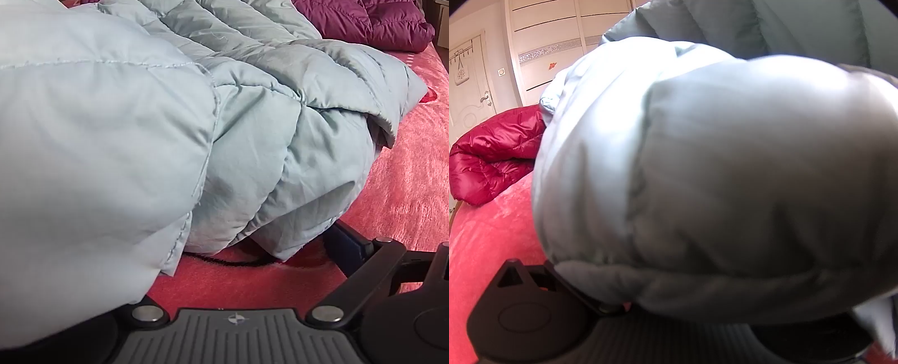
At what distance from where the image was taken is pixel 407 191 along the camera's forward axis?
0.171 m

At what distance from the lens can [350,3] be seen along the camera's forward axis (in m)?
0.281

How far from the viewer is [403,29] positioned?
27.6 centimetres

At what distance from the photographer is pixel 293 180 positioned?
0.378ft

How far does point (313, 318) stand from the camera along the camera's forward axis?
0.192ft

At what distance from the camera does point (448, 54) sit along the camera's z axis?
947mm

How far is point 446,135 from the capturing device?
202mm

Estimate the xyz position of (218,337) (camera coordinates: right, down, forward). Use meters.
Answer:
(-0.001, 0.031, 0.056)

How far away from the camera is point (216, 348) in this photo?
0.053m

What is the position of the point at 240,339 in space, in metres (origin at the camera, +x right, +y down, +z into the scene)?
(0.003, 0.031, 0.055)

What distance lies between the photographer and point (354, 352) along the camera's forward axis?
4.7cm
